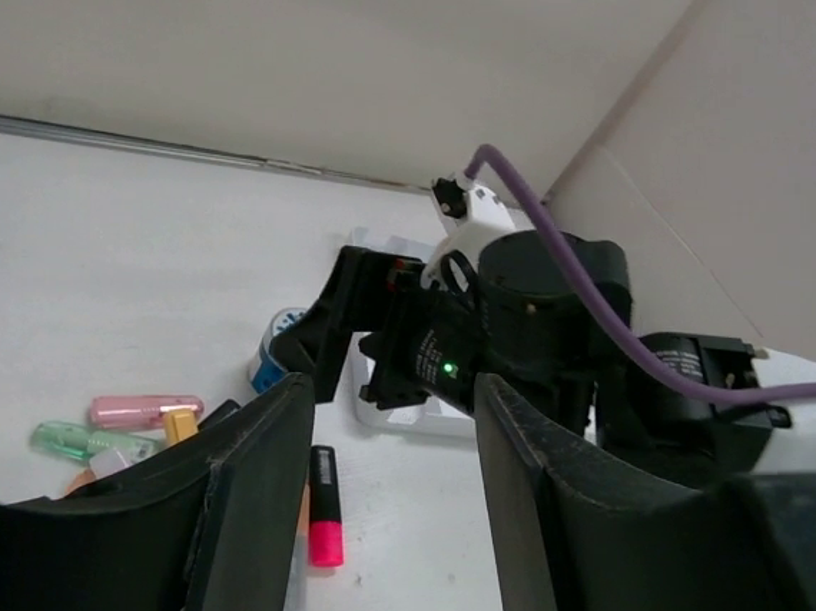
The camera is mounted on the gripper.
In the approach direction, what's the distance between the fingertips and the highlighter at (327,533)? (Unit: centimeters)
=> Around 7.1 centimeters forward.
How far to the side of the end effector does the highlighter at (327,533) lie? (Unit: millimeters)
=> Close to 65 millimeters left.
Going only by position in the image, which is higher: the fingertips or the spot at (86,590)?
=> In the image, the fingertips appear higher than the spot at (86,590).
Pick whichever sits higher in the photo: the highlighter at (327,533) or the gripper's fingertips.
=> The gripper's fingertips are higher in the photo.
